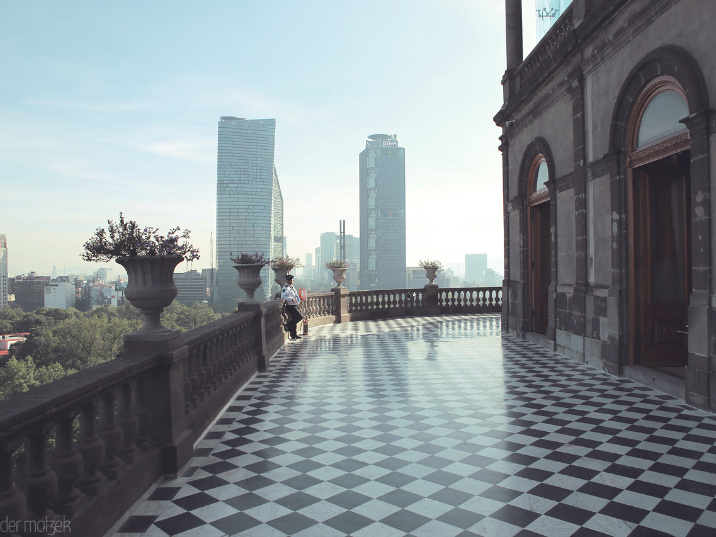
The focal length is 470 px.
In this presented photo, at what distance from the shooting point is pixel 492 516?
3238mm

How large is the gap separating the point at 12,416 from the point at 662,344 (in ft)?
27.3

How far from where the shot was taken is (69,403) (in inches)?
102

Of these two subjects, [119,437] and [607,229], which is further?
[607,229]

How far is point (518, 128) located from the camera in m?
12.6

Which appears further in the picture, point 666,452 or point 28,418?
point 666,452

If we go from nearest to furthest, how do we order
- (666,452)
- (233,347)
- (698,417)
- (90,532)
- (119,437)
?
(90,532), (119,437), (666,452), (698,417), (233,347)

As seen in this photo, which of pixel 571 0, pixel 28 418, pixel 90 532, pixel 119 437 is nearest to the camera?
pixel 28 418

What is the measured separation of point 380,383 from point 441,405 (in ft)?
5.23

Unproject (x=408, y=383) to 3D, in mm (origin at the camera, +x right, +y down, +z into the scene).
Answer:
(795, 1822, 7503)

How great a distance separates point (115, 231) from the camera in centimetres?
395

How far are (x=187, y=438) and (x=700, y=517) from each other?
13.1ft

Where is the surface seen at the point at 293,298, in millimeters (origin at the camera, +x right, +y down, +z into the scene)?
(-1737, 812, 12695)

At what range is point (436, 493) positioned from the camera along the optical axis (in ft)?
11.8

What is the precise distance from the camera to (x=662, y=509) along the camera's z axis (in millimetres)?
3291

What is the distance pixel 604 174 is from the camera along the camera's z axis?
8114mm

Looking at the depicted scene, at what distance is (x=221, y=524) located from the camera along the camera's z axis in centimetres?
319

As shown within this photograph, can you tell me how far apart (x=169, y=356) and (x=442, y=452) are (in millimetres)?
2611

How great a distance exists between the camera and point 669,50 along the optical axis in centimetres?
630

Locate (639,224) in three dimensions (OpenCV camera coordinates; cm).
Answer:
(445, -70, 753)

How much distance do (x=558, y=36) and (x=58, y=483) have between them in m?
11.2

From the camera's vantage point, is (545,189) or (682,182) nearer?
(682,182)

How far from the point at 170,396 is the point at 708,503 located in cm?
415
